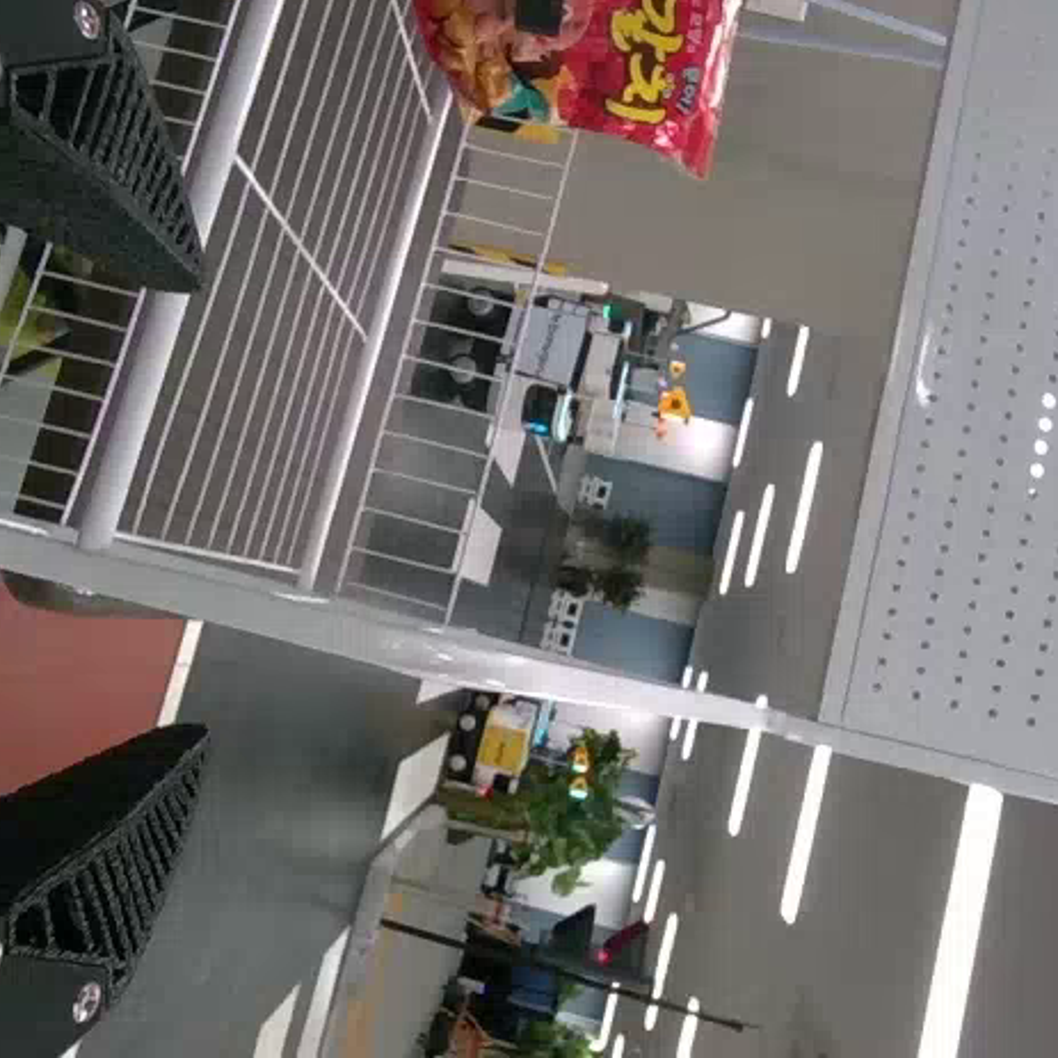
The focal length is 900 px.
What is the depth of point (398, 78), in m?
0.563
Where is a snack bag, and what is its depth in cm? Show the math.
Pixel: (631, 65)
Edges: (444, 69), (725, 69)
Apparent size = 725 − 444 = 281 px
Physical size ≈ 18.8 cm
Distance from the camera = focal length × physical size ÷ apparent size = 900 × 18.8 ÷ 281 = 60.2 cm
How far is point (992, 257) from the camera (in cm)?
60.8
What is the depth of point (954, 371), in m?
0.598
